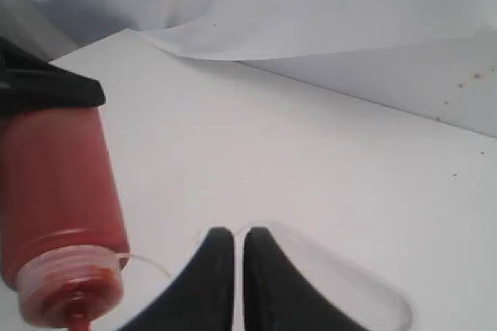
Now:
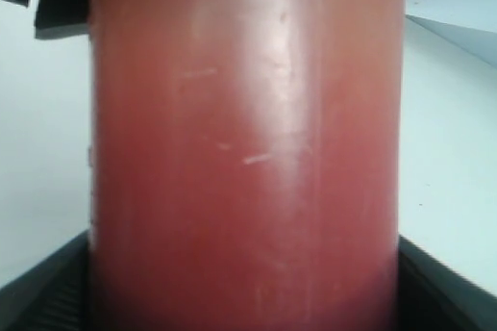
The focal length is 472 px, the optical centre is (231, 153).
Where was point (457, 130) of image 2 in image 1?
[261, 126]
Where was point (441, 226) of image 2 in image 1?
[254, 187]
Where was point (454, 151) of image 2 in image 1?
[260, 140]
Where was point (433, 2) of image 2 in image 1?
[228, 47]
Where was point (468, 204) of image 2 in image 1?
[269, 169]
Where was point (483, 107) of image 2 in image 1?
[277, 106]
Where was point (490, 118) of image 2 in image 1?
[281, 112]
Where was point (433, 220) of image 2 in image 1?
[249, 186]
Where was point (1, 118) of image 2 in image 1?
out of view
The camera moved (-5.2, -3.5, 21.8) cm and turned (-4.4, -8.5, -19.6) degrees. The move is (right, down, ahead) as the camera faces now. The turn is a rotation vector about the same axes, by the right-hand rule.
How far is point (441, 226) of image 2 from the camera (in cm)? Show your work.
In image 1: (254, 187)
Lens distortion: small
Corrected for the turn = (254, 187) rotated by (4.4, 8.5, 19.6) degrees = (317, 169)
Shift in x = 317 − 441 = -124 px
Pixels from centre = 317 − 231 = 86 px
Depth = (focal length × move right − pixels from centre × move ahead) / shift = (472 × (-5.2) − 86 × 21.8) / (-124) = (-2454.4 − 1874.8) / (-124) = -4329.2 / (-124) = 34.9 cm
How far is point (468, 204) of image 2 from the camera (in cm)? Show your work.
In image 1: (269, 169)
Lens distortion: small
Corrected for the turn = (269, 169) rotated by (4.4, 8.5, 19.6) degrees = (338, 157)
Shift in x = 338 − 468 = -130 px
Pixels from centre = 338 − 231 = 107 px
Depth = (focal length × move right − pixels from centre × move ahead) / shift = (472 × (-5.2) − 107 × 21.8) / (-130) = (-2454.4 − 2332.6) / (-130) = -4787 / (-130) = 36.8 cm
